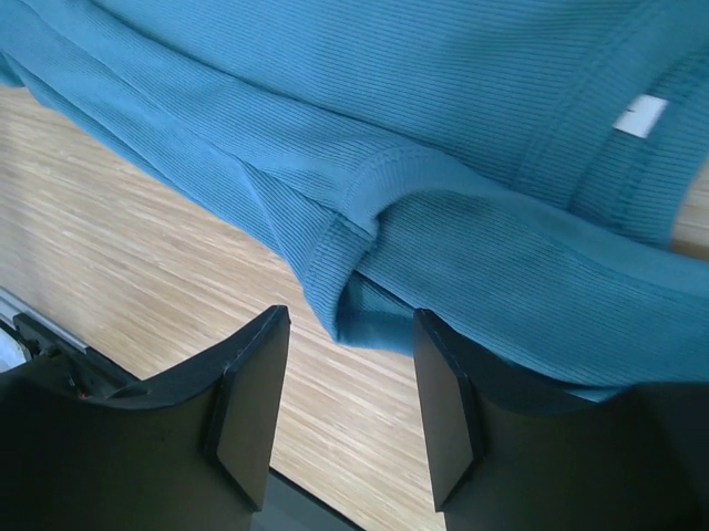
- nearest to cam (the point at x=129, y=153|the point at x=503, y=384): the point at x=503, y=384
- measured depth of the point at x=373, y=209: 165 millimeters
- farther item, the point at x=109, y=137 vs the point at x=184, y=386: the point at x=109, y=137
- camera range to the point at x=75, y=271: 372 millimeters
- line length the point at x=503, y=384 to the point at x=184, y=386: 59 millimeters
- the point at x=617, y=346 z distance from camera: 152 millimeters
